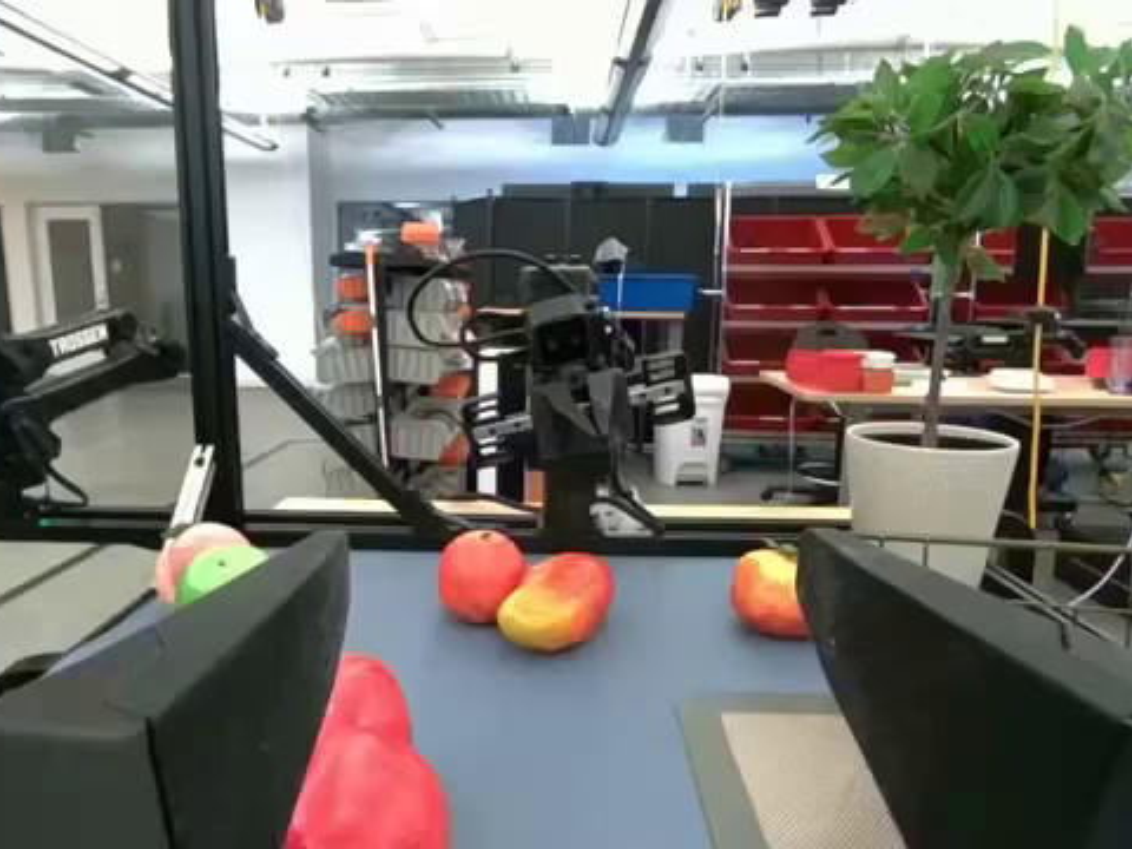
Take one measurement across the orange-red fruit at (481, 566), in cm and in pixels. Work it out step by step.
Physical size ~ 7.3 cm
Opposite edges: (450, 612), (502, 537)
Size in the image = sqrt((502 - 450)**2 + (612 - 537)**2) = 91 px
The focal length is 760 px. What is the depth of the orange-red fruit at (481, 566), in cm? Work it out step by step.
Depth = focal length * physical size / size in the image = 760 * 7.3 / 91 = 61.0 cm
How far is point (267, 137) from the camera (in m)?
5.141
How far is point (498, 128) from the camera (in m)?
5.149
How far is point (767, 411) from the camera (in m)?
4.140
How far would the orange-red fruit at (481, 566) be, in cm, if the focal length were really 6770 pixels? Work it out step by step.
Depth = focal length * physical size / size in the image = 6770 * 7.3 / 91 = 543.1 cm
